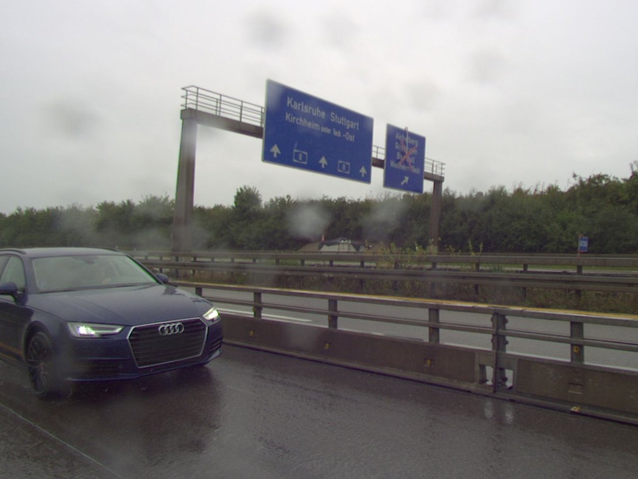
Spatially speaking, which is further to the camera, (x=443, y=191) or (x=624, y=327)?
(x=443, y=191)

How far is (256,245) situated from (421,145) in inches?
1017

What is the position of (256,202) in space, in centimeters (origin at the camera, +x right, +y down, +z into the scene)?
(-748, -434, 6479)

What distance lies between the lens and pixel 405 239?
4687cm

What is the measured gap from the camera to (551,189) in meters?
38.6

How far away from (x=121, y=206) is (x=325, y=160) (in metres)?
58.2

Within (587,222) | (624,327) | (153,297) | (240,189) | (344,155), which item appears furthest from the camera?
(240,189)

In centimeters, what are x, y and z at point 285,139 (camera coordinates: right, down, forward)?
(-180, -529, 2874)

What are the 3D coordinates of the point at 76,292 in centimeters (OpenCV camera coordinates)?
(-268, 57, 606)

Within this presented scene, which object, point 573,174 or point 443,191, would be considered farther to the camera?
point 443,191

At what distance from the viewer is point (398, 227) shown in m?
47.1

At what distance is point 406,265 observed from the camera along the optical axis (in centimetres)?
1462

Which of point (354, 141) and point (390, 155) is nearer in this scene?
point (354, 141)

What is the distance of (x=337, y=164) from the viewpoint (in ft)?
105

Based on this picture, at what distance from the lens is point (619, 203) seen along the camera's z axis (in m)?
35.4

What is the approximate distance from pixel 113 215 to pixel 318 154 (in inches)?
2319

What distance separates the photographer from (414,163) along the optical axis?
3805cm

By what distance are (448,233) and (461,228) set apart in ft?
5.39

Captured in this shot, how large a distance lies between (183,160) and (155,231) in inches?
2055

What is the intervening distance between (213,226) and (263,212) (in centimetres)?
844

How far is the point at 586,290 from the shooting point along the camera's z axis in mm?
11961

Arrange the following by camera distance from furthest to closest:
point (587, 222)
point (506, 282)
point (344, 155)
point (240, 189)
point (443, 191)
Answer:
point (240, 189)
point (443, 191)
point (587, 222)
point (344, 155)
point (506, 282)

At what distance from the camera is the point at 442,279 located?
1380cm
